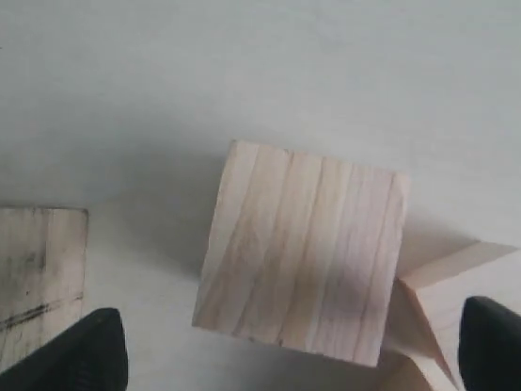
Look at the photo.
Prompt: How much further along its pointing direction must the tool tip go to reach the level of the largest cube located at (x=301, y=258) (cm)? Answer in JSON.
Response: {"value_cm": 2.7}

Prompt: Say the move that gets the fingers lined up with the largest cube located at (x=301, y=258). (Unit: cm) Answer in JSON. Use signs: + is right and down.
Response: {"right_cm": 0.4, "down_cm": -0.9}

